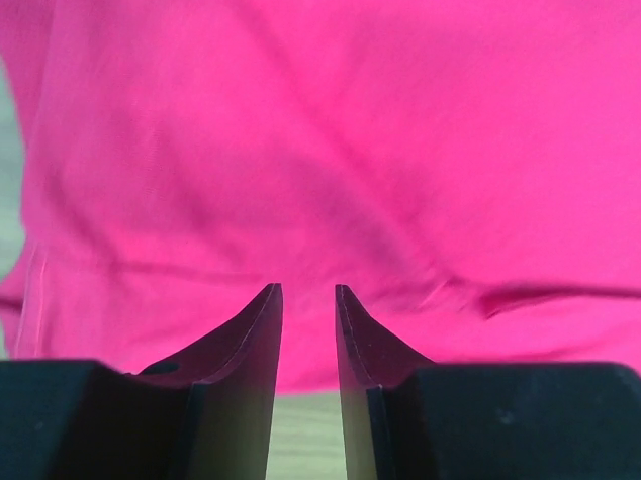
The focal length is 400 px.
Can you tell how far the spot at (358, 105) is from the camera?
0.168 m
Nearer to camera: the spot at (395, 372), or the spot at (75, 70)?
the spot at (395, 372)
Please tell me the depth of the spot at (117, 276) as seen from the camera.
0.197 m
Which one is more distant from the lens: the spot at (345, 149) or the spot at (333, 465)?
the spot at (333, 465)
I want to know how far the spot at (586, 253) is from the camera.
0.208 m
